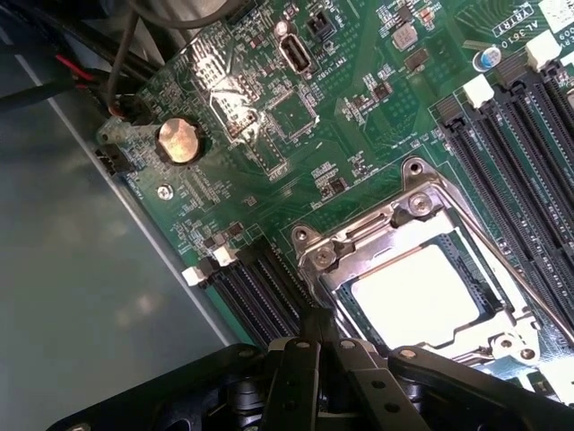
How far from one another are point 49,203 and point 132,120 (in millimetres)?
47

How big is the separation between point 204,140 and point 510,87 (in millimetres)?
119

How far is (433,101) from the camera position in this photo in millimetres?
132

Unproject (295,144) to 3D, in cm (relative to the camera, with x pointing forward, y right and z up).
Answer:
(15.0, 0.4, 3.2)

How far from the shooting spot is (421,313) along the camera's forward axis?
0.149m

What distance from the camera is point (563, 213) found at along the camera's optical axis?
129 mm

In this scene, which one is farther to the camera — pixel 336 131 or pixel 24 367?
pixel 336 131

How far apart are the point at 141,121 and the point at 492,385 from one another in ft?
0.525

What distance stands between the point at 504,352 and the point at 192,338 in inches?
5.42

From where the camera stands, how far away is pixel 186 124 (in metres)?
0.154

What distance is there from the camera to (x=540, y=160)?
4.96 inches

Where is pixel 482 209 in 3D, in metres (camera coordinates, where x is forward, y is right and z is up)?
(0.137, 0.076, 0.004)

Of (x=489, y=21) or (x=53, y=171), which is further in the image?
(x=53, y=171)

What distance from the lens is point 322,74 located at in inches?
5.48

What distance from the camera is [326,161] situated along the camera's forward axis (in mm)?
149

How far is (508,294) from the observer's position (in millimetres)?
143

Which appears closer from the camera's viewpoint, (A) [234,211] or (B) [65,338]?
(B) [65,338]
